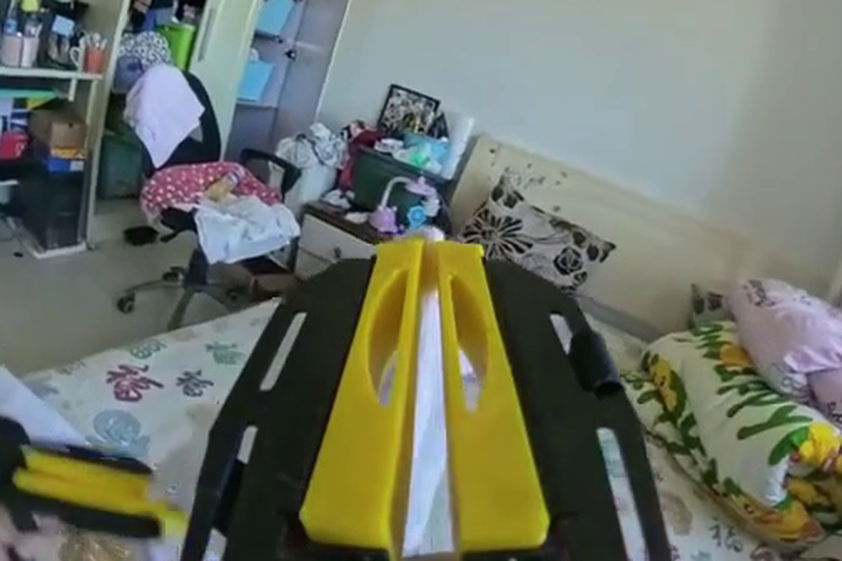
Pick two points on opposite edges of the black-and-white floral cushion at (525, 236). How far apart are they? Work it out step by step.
Physical size ≈ 54.1 cm
Opposite edges: (478, 207), (588, 275)
Size in pixels = √((588 - 478)² + (275 - 207)²) = 129 px
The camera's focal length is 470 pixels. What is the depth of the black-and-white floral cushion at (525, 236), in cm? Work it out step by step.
Distance = focal length · physical size / size in pixels = 470 · 54.1 / 129 = 197.1 cm
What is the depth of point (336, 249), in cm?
201.6
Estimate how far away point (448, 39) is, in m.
2.258
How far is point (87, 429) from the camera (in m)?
0.623
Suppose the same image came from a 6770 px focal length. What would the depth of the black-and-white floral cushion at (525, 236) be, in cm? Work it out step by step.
Distance = focal length · physical size / size in pixels = 6770 · 54.1 / 129 = 2839.2 cm
